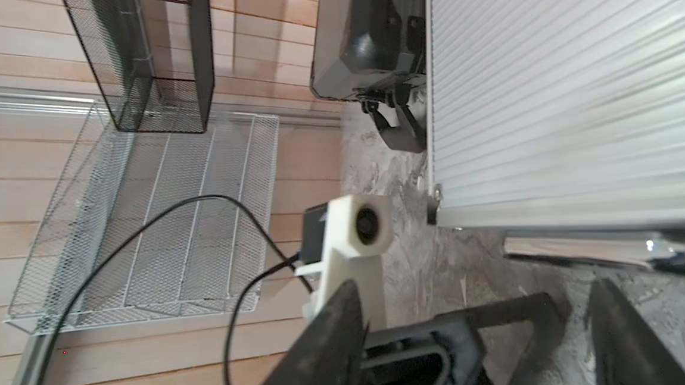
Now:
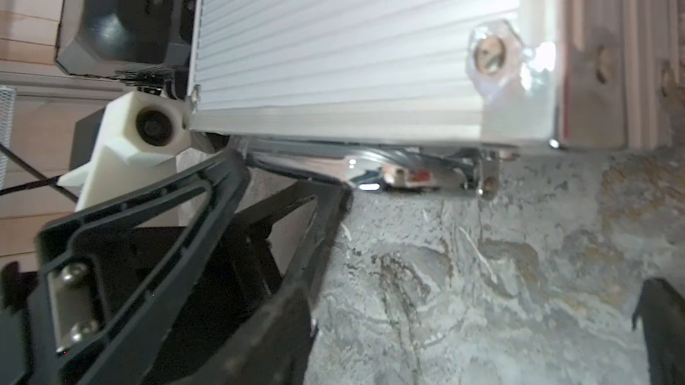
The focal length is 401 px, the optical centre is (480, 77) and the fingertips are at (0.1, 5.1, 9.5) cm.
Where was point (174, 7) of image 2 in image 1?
[402, 25]
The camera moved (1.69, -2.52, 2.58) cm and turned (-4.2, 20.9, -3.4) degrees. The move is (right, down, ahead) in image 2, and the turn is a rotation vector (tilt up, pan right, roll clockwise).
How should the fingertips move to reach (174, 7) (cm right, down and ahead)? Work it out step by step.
Same point in image 1: (402, 25)
Lens distortion: small
Corrected for the turn = (402, 25) rotated by (4.2, -20.9, 3.4) degrees = (233, -26)
Shift in x = 233 - 174 = 59 px
Pixels from centre = 233 - 480 = -247 px
Depth = (focal length * move right - pixels from centre * move ahead) / shift = (401 * 1.69 - (-247) * 2.58) / 59 = (677.69 - (-637.26)) / 59 = 1314.95 / 59 = 22.3 cm
Right of the camera: about -17.0 cm
Down from the camera: about -3.6 cm
From the fingertips = (right, down, depth) - fingertips = (-17.0, -3.6, 22.3) - (0.1, 5.1, 9.5) = (-17.1, -8.7, 12.8) cm
Would closing now pinch that exact spot? no
